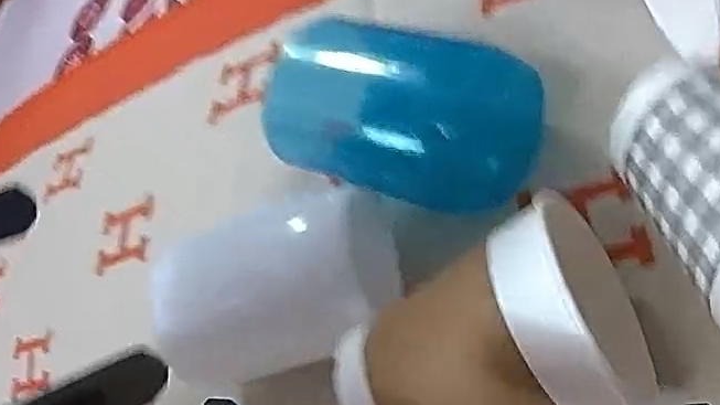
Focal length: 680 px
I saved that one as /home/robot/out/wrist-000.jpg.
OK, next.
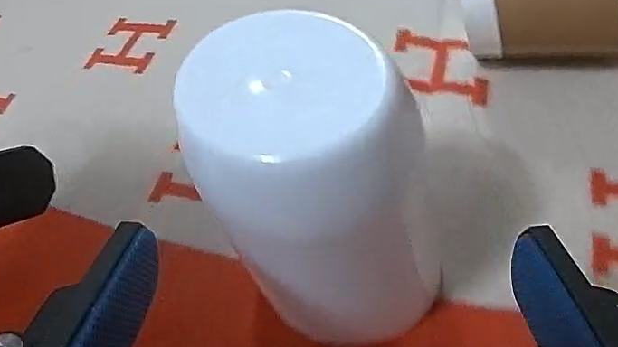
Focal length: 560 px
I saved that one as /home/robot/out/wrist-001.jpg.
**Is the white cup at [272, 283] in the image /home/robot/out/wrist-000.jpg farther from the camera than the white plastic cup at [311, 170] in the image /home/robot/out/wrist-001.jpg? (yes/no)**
Yes.

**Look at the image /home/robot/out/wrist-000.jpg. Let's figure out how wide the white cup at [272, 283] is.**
2.6 inches.

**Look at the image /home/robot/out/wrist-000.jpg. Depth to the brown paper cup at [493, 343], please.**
7.3 inches.

